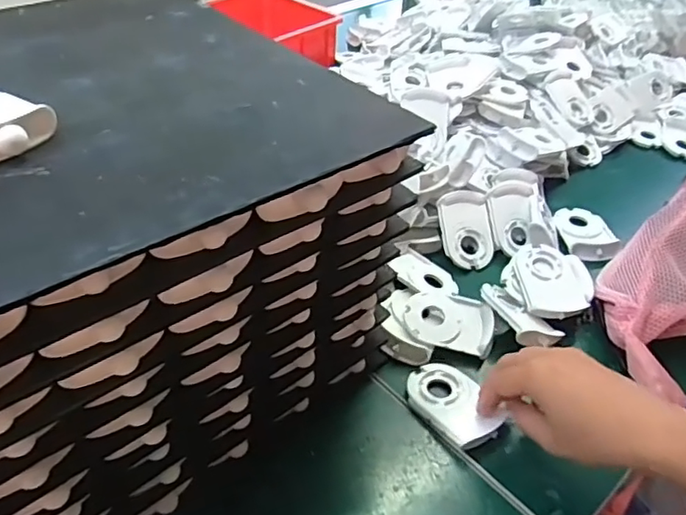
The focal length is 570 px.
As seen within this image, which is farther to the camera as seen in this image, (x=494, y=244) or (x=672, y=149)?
(x=672, y=149)

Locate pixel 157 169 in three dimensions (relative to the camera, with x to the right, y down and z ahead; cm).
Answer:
(-9.8, -4.6, 30.2)

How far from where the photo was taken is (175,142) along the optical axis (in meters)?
0.325

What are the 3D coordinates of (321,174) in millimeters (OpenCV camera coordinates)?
(-12, -44, 306)

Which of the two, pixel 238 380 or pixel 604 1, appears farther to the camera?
pixel 604 1

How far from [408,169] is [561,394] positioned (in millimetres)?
180

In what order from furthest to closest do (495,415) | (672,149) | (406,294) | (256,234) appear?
(672,149), (406,294), (495,415), (256,234)

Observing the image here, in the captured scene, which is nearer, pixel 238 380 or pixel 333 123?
pixel 333 123

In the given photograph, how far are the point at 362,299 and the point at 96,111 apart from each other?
22.2cm

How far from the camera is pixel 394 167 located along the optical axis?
1.141 feet

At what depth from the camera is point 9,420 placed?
270 mm

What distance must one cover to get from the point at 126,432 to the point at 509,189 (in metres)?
0.470

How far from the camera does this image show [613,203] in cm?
71.6

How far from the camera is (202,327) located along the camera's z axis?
32.6 centimetres

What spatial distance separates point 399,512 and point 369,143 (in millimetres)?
265

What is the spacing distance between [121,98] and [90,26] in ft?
0.457

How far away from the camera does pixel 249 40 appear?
44.7 centimetres

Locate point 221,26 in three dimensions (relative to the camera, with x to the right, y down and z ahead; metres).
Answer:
(-0.099, -0.187, 0.465)

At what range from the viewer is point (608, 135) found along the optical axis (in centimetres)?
79.7

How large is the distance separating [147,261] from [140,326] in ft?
0.110

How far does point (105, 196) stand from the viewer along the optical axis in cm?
28.1

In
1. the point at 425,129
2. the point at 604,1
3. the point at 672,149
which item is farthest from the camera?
the point at 604,1

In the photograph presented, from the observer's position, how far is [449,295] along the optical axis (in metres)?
0.568
